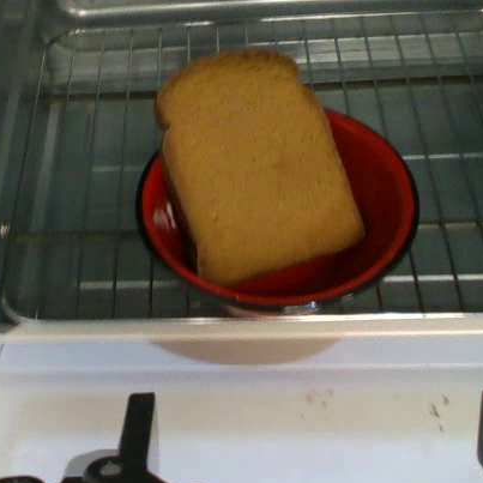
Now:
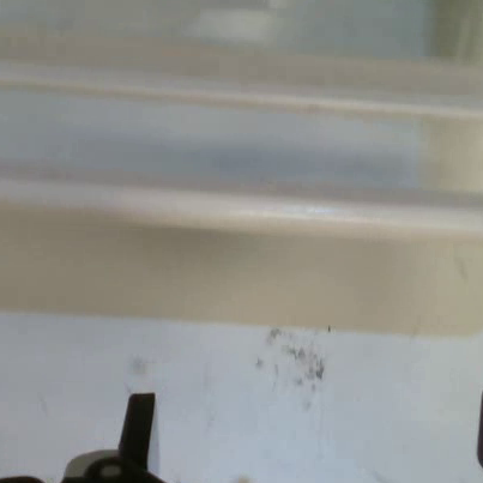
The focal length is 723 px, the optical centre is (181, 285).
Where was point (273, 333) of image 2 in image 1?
out of view
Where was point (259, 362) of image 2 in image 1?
out of view
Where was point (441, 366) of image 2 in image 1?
out of view
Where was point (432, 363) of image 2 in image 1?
out of view
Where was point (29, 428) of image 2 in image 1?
out of view
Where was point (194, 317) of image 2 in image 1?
out of view
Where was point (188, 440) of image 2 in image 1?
out of view
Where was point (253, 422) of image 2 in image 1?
out of view
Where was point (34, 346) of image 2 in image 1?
out of view
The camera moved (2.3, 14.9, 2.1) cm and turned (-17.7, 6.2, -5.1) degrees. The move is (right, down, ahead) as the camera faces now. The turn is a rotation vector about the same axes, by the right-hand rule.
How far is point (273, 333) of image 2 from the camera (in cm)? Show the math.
Match in image 1: out of view, so can't triangulate
Depth by eye ≈ 37.2 cm
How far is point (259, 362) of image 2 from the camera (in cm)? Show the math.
Match in image 1: out of view, so can't triangulate
Depth by eye ≈ 36.7 cm
